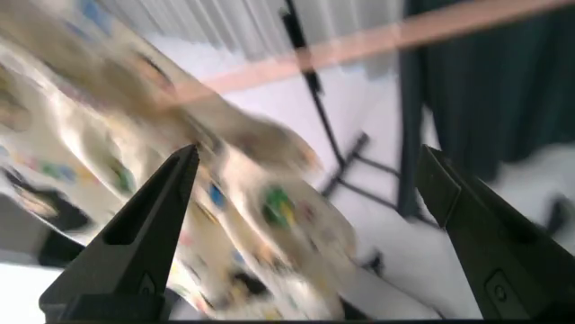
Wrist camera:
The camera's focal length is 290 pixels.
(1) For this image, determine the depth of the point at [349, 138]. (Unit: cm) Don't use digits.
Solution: one hundred forty-one centimetres
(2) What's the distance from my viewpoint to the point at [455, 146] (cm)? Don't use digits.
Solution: sixty centimetres
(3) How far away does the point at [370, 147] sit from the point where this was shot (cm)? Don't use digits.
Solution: one hundred thirty-four centimetres
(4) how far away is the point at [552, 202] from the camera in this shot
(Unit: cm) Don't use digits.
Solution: ninety-three centimetres
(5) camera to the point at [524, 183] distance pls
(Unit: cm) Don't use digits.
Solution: one hundred centimetres
